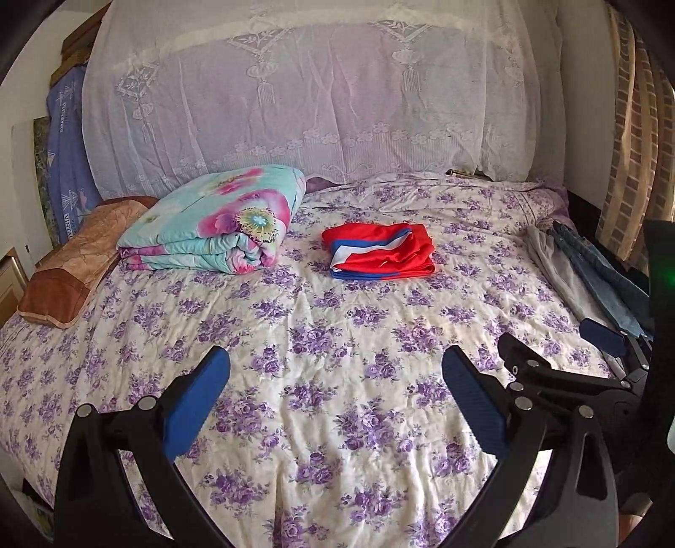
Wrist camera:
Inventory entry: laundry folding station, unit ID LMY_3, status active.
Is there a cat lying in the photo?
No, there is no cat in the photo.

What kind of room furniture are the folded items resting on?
They are resting on a bed.

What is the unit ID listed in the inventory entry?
LMY_3

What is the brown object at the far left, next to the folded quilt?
It looks like a brown pillow.

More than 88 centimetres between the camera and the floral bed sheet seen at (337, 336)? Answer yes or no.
No.

